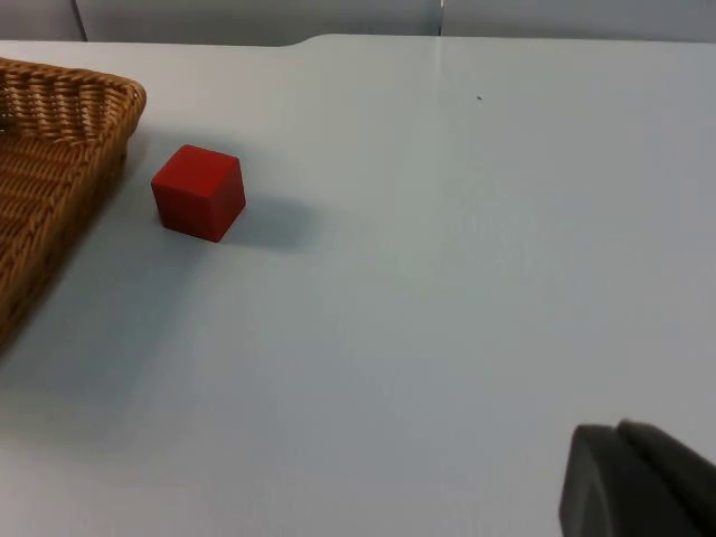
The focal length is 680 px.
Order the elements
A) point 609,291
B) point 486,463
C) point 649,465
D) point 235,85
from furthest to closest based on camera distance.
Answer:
1. point 235,85
2. point 609,291
3. point 486,463
4. point 649,465

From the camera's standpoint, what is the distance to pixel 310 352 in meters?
0.462

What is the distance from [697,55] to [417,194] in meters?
0.386

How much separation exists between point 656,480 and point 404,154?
0.533 m

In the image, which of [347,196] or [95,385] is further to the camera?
[347,196]

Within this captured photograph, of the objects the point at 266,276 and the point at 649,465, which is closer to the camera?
the point at 649,465

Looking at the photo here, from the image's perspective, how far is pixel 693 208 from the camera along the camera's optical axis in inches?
22.29

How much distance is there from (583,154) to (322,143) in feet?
0.766

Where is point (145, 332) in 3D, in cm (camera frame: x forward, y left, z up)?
(47.1, 14.5, -3.1)

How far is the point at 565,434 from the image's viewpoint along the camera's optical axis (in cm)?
42.2

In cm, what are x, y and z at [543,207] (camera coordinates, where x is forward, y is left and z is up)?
(56.5, -15.4, 6.7)

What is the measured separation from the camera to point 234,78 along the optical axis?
0.686m

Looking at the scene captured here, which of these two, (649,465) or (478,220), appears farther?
(478,220)

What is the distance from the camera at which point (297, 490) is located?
0.396 m

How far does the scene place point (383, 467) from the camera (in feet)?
1.332

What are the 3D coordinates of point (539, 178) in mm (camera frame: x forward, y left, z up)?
(590, -158, 95)

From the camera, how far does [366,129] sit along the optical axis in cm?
63.4

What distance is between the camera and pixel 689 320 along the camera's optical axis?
1.591ft

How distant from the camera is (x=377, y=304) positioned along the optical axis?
491 millimetres

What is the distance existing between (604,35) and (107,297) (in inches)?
24.00

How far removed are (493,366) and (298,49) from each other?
1.428 ft

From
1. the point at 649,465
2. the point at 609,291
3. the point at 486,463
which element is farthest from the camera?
the point at 609,291

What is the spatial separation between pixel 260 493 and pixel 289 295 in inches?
5.98
